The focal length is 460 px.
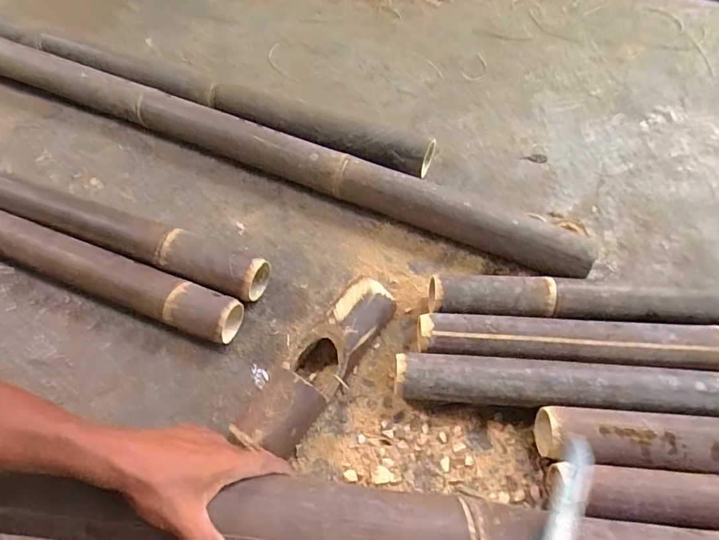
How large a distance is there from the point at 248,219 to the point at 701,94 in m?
0.94

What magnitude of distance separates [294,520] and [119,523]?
154 mm

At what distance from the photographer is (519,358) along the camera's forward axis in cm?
60.4

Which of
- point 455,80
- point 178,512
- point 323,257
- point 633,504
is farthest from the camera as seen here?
point 455,80

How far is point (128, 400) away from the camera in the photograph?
0.63 metres

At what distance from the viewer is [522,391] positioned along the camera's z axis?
0.58 meters

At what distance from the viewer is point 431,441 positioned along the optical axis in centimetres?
59.0

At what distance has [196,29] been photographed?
1.14 meters

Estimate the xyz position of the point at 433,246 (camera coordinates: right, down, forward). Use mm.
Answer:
(121, -40, 768)

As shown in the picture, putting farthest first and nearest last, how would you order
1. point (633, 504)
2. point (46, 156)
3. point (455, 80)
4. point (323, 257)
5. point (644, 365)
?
point (455, 80)
point (46, 156)
point (323, 257)
point (644, 365)
point (633, 504)

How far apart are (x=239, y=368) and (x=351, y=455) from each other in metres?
0.20

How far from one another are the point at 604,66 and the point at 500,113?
302 millimetres

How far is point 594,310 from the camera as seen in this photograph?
642 millimetres

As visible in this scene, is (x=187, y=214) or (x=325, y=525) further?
(x=187, y=214)

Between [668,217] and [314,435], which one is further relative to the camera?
[668,217]

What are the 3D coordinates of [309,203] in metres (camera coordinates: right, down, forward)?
(-0.091, -0.121, 0.823)

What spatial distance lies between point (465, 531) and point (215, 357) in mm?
402

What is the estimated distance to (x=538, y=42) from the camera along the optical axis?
3.524 ft

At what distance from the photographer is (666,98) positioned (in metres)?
0.95

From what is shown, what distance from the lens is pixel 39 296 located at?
0.69 meters

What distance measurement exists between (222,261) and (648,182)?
759 mm

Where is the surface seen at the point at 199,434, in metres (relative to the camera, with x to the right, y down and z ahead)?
(-0.149, 0.152, 0.417)

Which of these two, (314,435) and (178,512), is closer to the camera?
(178,512)
